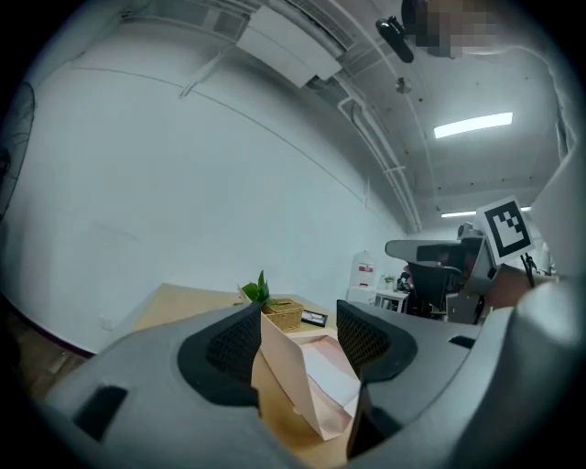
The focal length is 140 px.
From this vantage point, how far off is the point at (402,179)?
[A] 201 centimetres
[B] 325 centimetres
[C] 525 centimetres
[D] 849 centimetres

A

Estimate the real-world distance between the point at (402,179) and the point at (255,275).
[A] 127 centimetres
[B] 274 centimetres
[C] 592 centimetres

B

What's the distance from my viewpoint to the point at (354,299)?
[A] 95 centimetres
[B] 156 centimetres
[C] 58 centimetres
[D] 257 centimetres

B

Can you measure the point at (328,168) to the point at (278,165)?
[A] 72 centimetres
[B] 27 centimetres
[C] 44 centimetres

A

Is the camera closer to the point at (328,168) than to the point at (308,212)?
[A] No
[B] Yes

A

